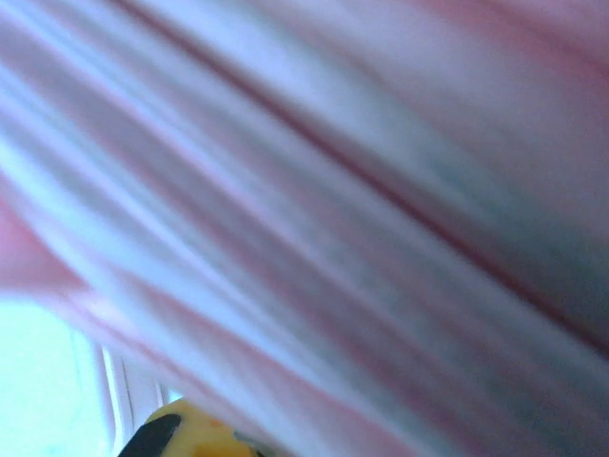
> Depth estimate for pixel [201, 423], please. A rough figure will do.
Maybe 0.06 meters.
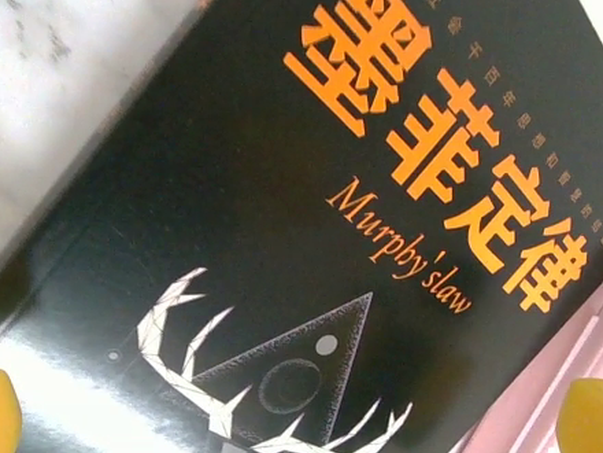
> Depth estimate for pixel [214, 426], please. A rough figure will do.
Maybe 0.13 meters.
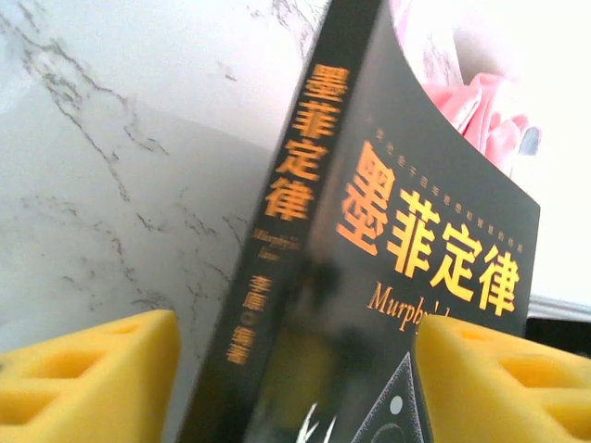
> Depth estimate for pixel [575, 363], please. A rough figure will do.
Maybe 0.07 meters.
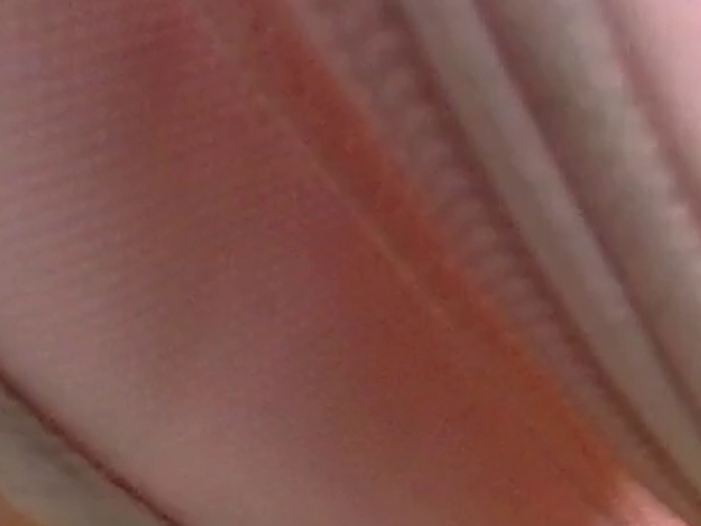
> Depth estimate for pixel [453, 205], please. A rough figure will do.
Maybe 0.06 meters.
